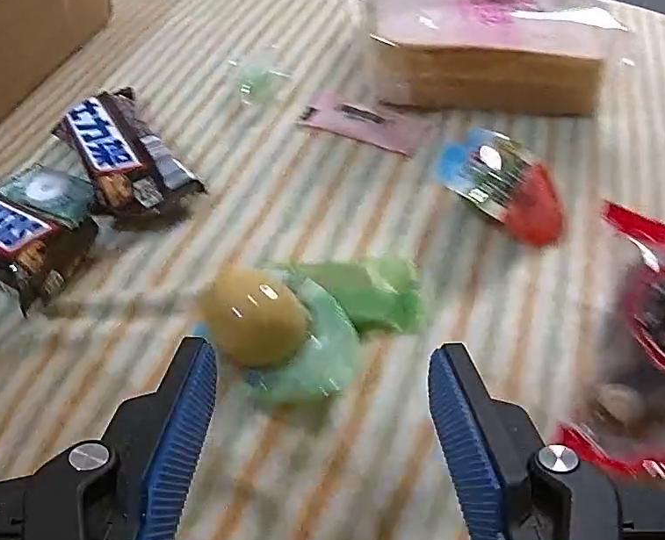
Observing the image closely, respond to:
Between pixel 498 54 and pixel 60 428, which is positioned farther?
pixel 498 54

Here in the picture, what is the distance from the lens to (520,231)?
170mm

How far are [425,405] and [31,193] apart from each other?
0.530ft

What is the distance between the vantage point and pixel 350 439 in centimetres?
13.7

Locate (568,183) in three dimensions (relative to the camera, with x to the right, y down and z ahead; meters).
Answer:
(0.090, -0.031, 0.190)

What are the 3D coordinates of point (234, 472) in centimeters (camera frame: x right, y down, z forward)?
(-2.5, 5.3, 13.2)

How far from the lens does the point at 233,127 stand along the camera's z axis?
21.7 centimetres

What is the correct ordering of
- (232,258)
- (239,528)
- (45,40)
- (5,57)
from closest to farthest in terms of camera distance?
(239,528), (232,258), (5,57), (45,40)

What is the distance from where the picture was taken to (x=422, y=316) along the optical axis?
0.159 meters

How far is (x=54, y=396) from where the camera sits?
0.474 ft

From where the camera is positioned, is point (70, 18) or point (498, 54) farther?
point (70, 18)

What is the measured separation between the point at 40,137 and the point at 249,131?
0.339 ft

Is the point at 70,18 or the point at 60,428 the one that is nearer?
the point at 60,428

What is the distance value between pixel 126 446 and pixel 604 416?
109 millimetres

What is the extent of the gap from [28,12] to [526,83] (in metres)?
0.241

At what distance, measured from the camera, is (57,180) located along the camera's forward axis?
0.641 ft

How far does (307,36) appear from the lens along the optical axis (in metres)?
0.259

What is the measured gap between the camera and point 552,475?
0.242 ft

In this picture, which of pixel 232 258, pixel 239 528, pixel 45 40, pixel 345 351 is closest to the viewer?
pixel 239 528

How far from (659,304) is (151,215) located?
0.545 feet

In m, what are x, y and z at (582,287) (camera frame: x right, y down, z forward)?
(0.081, 0.007, 0.162)

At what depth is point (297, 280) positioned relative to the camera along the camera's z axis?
0.163 metres

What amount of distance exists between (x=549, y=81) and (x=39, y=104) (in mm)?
243
